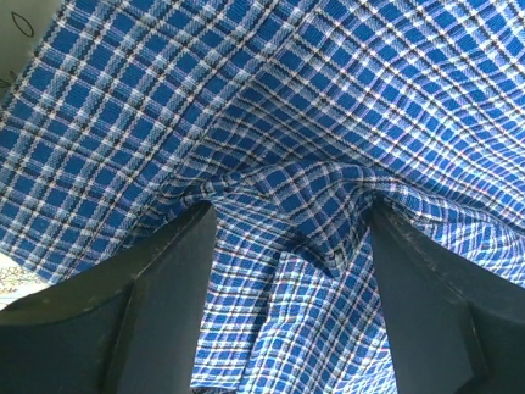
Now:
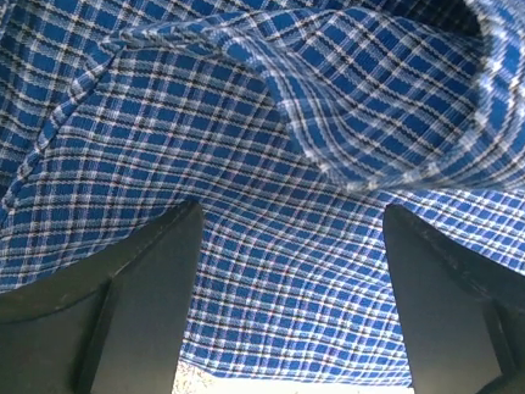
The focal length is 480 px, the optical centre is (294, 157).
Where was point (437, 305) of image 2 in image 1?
on the gripper
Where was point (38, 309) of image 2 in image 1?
on the gripper
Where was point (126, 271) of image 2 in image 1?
on the gripper
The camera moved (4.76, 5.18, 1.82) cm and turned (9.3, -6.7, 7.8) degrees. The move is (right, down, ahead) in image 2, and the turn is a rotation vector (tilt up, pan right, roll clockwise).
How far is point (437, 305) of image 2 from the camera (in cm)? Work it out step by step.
Match in image 1: it moves with the camera, so can't triangulate
Estimated depth: about 9.5 cm
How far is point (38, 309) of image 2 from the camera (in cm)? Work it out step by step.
Match in image 1: it moves with the camera, so can't triangulate
Estimated depth: about 6.8 cm
